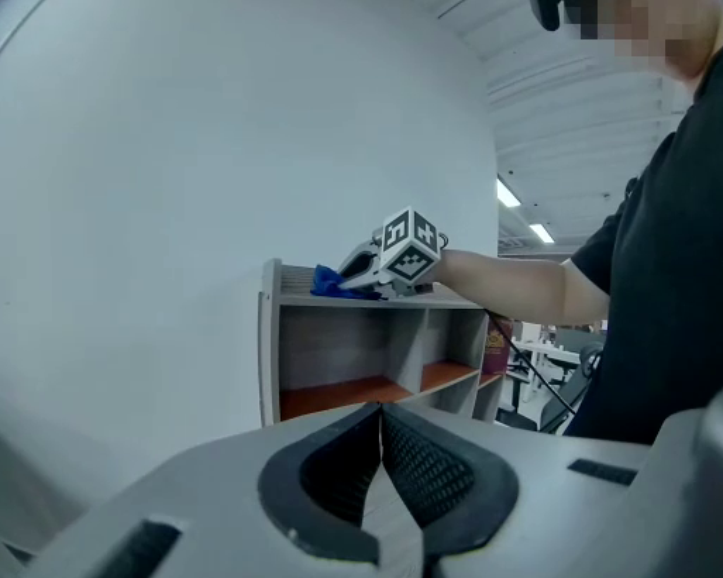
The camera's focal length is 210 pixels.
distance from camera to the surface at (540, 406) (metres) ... 1.988
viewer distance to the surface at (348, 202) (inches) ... 19.5
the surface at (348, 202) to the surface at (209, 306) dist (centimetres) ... 37.6
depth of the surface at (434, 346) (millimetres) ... 678
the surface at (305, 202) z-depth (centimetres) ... 44.2
